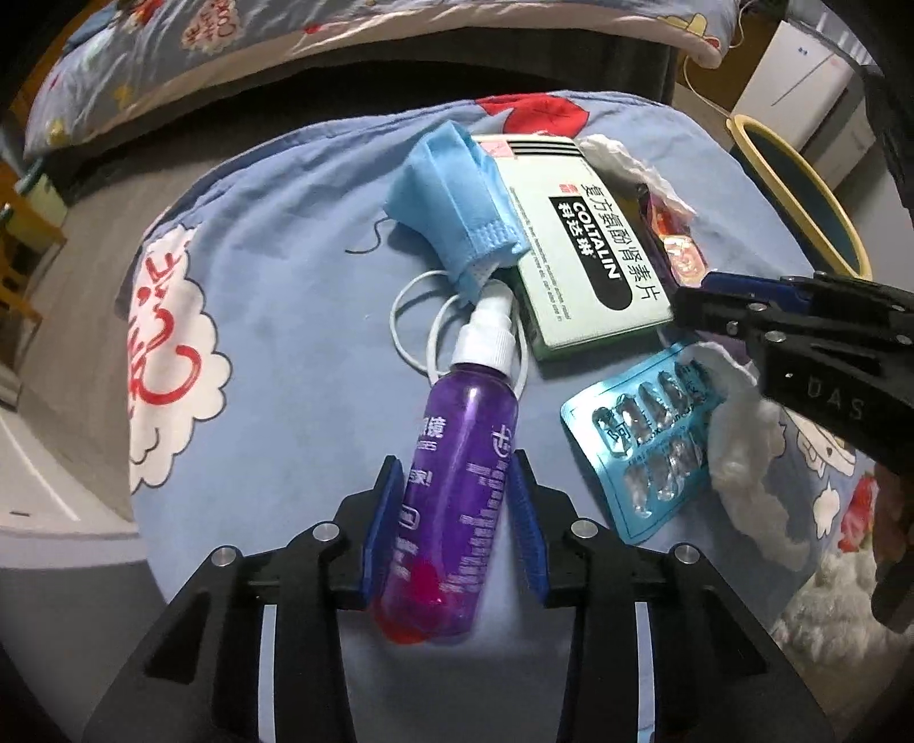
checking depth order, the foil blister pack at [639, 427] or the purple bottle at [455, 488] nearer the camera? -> The purple bottle
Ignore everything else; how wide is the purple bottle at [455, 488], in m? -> 0.028 metres
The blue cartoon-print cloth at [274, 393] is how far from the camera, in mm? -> 133 millimetres
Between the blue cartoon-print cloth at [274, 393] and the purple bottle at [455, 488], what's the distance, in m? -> 0.088 metres
